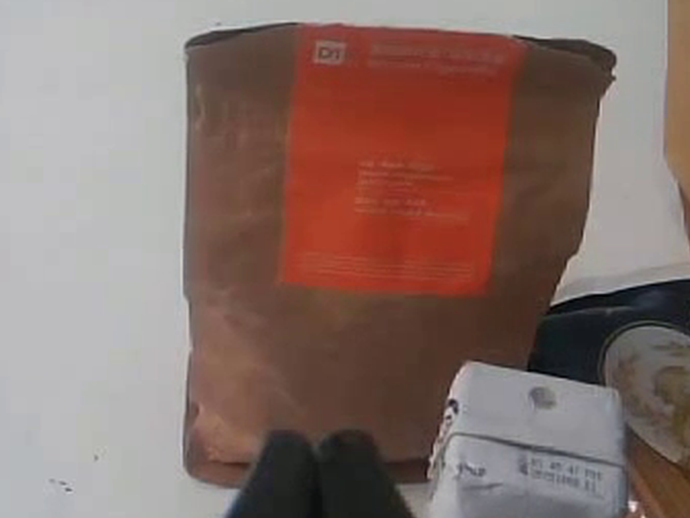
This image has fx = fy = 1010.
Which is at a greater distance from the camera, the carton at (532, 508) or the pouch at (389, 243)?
The pouch, by depth.
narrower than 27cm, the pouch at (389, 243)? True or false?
True.
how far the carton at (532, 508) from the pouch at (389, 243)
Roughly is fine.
It comes to 4in.
